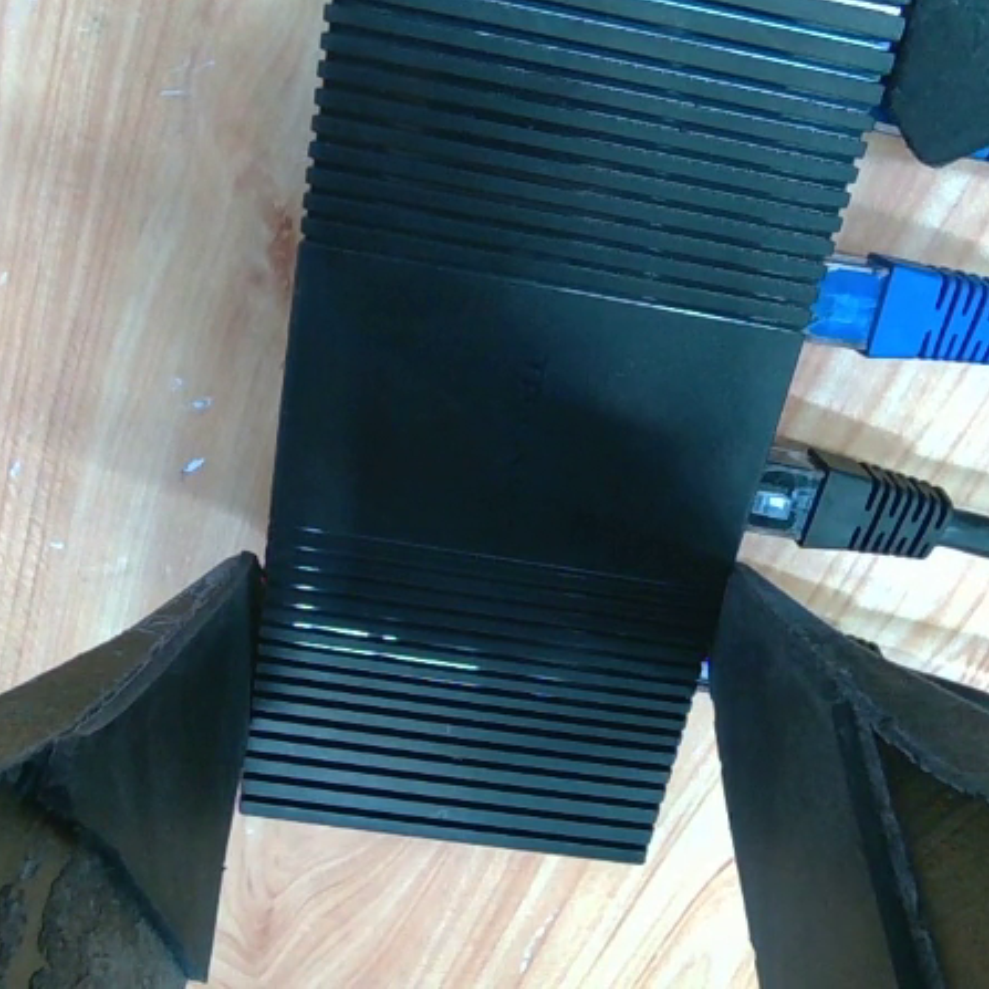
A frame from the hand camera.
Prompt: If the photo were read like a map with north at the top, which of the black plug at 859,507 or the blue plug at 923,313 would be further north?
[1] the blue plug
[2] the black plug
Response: 1

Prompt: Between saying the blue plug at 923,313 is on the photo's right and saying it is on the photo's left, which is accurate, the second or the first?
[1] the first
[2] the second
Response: 1

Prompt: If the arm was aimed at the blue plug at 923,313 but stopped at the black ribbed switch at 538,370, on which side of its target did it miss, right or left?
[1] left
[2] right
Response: 1

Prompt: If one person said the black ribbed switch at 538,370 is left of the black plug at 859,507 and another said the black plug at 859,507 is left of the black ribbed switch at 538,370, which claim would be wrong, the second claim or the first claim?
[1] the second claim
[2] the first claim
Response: 1

